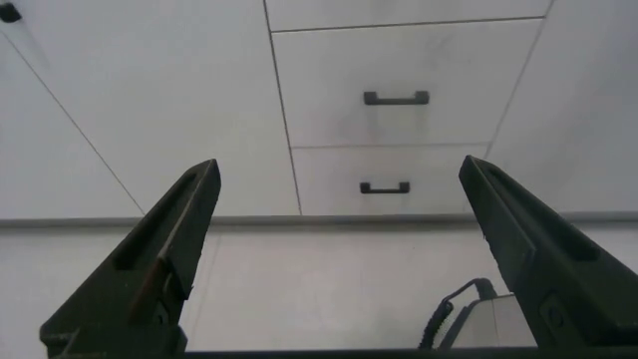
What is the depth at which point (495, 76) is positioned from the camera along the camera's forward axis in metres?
0.496

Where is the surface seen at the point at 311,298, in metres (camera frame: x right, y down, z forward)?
(-0.012, 0.253, 0.730)

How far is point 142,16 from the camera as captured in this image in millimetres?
442

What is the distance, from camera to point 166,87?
522 millimetres

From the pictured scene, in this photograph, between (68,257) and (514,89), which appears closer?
(514,89)

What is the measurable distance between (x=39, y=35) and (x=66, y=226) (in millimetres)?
622

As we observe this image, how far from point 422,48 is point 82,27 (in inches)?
18.68

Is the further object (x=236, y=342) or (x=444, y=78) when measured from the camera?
(x=236, y=342)

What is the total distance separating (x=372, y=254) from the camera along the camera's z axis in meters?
0.797

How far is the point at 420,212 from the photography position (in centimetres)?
75.2

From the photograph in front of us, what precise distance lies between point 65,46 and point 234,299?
553 millimetres

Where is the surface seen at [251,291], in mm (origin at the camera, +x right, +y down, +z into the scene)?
(-147, 242, 743)

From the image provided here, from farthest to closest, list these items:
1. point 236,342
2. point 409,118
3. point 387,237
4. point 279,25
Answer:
point 387,237
point 236,342
point 409,118
point 279,25

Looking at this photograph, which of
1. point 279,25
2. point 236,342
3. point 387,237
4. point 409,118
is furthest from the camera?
point 387,237

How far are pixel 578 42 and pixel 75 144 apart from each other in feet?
2.775

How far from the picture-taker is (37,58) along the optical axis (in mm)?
491

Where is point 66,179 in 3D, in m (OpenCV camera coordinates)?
(-0.532, -0.008, 0.698)

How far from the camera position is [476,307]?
49.3cm

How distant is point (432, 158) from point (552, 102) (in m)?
0.207

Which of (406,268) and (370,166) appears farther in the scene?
(406,268)

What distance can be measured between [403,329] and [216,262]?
0.447 meters

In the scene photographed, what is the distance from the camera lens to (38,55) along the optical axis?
1.601 ft

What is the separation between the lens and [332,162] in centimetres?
63.6
